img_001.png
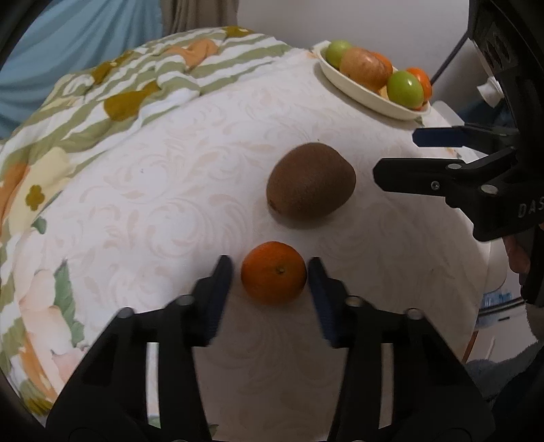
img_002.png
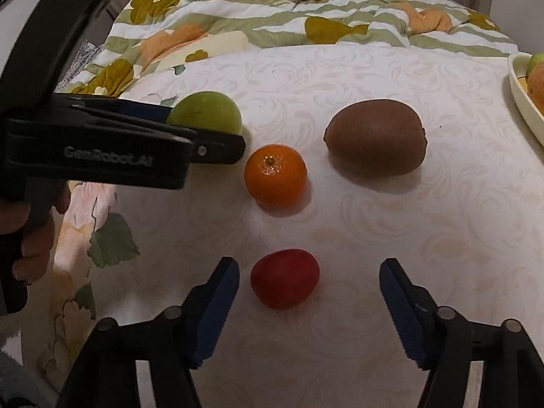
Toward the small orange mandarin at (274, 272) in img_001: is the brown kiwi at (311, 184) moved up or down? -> down
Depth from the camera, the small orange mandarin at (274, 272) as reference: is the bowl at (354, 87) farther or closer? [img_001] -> farther
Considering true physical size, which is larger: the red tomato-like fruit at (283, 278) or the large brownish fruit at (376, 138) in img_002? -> large brownish fruit
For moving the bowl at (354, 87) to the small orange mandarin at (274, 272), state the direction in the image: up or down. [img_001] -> down
